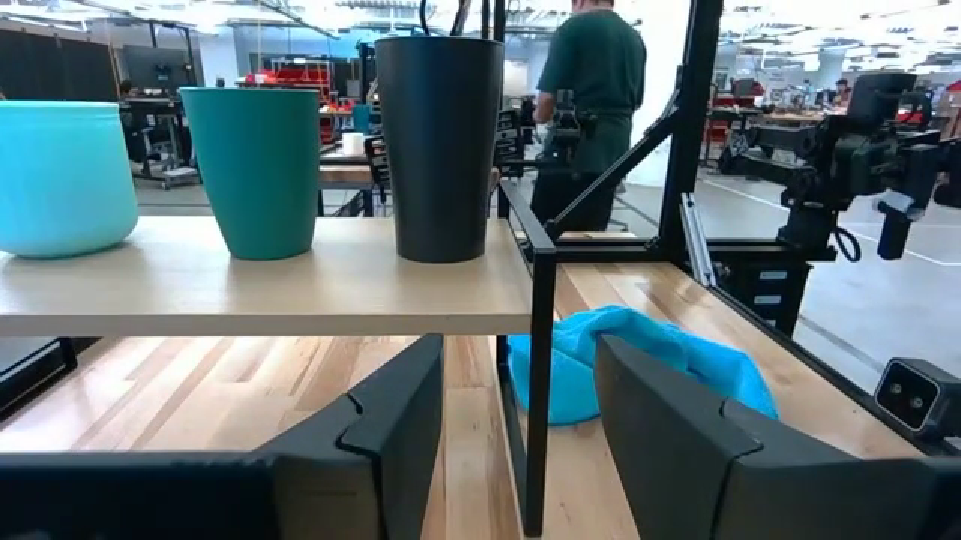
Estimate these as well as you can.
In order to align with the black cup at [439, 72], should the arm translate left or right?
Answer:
Going by the photo, left.
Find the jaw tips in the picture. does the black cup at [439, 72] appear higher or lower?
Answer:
The black cup at [439, 72] is higher in the picture.
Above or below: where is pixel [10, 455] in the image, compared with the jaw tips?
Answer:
Pixel [10, 455] appears below the jaw tips in the image.
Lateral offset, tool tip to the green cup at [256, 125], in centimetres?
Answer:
It comes to 13.7 centimetres left.
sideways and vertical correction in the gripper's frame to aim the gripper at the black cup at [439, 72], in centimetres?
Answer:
The gripper should go 3.4 centimetres left and 6.8 centimetres up.
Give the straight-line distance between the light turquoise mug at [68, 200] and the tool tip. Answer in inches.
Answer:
Roughly 12.5 inches.
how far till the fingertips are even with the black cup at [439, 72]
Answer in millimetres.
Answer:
Close to 182 millimetres.
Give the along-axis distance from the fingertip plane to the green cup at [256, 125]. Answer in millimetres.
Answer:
Close to 182 millimetres.
